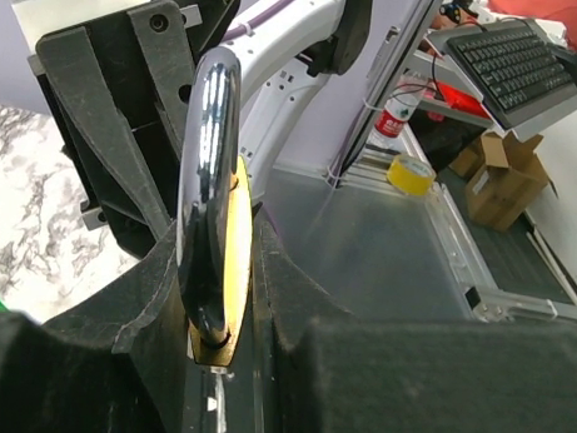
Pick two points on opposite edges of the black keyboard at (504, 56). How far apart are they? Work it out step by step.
Actual span: about 15.6 cm
Endpoints: (485, 27), (541, 111)
Span in pixels = sqrt((541 - 485)^2 + (111 - 27)^2) = 101 px
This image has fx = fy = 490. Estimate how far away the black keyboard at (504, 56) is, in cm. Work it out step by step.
Distance = focal length * actual span / span in pixels = 490 * 15.6 / 101 = 75.7 cm
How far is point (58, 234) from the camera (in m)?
0.69
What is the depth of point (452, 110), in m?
1.44
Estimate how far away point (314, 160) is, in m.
0.99
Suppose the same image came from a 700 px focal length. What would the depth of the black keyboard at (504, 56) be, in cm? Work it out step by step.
Distance = focal length * actual span / span in pixels = 700 * 15.6 / 101 = 108.1 cm
